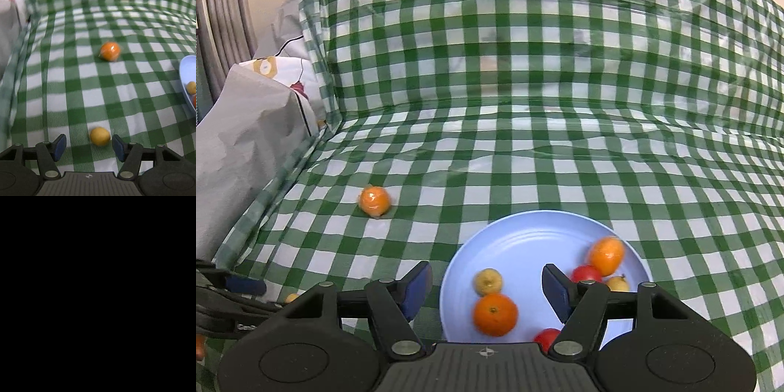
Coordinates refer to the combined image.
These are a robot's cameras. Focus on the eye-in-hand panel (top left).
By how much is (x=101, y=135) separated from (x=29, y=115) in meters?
0.13

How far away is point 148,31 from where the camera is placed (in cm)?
31.2

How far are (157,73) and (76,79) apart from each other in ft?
0.56

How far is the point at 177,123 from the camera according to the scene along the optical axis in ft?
0.63

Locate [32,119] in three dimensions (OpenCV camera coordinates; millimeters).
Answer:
(-108, 35, 189)

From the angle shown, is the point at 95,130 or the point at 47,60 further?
the point at 47,60

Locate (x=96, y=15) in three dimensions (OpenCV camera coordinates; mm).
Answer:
(-1, -267, 351)

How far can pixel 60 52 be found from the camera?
26.4cm

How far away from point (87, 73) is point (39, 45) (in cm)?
15.3

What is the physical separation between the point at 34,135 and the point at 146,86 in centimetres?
21.5

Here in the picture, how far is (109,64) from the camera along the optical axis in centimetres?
25.3

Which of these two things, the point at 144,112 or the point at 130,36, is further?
the point at 130,36

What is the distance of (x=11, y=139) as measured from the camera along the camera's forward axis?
168 mm

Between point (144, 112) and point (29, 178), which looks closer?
point (29, 178)

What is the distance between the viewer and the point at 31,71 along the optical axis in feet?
0.77

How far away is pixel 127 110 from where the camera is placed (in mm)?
207

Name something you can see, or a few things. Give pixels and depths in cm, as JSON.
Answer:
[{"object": "yellow fruit", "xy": [99, 136], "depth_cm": 16.5}, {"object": "orange fruit", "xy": [110, 51], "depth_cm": 23.7}, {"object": "green-checked table", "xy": [136, 43], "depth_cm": 28.9}]

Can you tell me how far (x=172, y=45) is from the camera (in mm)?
292
